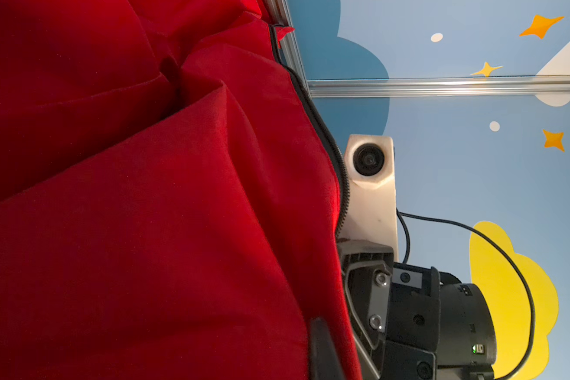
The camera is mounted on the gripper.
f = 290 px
Aligning the fingers with the black zipper, as seen in the wrist camera, takes a vertical move of 32 mm up.
The TCP must translate sideways to align with the black zipper, by 11 mm right.
Along where the gripper points, the separation between its tips and the black zipper is 88 mm.
